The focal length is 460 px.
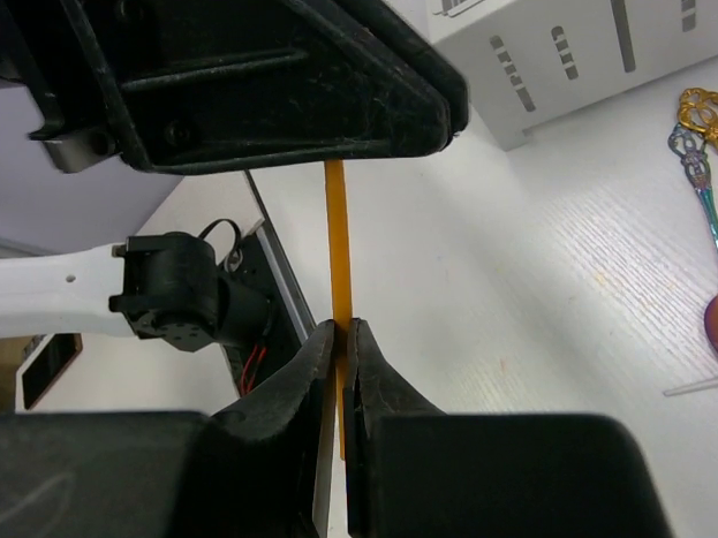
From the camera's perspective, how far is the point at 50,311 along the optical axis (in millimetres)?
333

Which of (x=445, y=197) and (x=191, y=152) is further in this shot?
(x=445, y=197)

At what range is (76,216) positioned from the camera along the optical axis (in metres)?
0.634

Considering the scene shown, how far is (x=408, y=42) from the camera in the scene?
0.349 feet

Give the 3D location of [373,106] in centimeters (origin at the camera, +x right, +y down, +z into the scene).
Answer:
(0.3, -3.8, 10.5)

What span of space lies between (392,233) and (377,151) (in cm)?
29.8

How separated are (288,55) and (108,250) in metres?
0.304

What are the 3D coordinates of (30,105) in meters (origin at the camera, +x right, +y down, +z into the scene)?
(-0.372, -0.185, 0.511)

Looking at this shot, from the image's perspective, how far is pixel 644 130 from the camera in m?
0.303

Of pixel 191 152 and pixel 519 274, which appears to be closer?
pixel 191 152

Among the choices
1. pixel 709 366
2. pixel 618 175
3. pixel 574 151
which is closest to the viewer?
pixel 709 366

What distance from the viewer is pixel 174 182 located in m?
0.656

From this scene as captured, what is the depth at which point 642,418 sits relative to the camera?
0.852 ft

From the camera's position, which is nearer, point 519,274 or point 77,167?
point 77,167

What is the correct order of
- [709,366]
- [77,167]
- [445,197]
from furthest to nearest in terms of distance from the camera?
[445,197], [709,366], [77,167]

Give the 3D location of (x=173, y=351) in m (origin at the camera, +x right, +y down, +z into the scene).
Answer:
(-0.229, 0.102, 0.559)

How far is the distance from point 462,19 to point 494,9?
0.061ft

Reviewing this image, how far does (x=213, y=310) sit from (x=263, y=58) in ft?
0.946

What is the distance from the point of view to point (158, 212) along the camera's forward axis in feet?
2.201

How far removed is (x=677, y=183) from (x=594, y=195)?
4.8 cm

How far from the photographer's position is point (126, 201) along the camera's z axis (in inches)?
25.45

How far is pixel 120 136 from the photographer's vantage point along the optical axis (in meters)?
0.127

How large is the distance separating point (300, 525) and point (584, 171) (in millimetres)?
323
